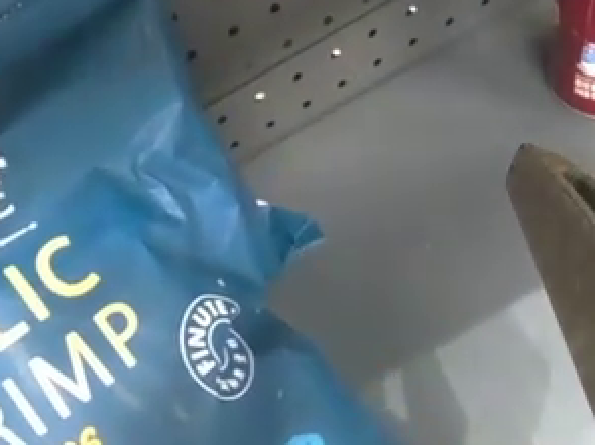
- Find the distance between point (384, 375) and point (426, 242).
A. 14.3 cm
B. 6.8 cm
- B
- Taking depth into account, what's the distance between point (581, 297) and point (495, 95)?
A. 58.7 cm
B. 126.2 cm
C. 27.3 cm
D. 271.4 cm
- C
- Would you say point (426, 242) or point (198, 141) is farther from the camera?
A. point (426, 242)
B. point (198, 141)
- A
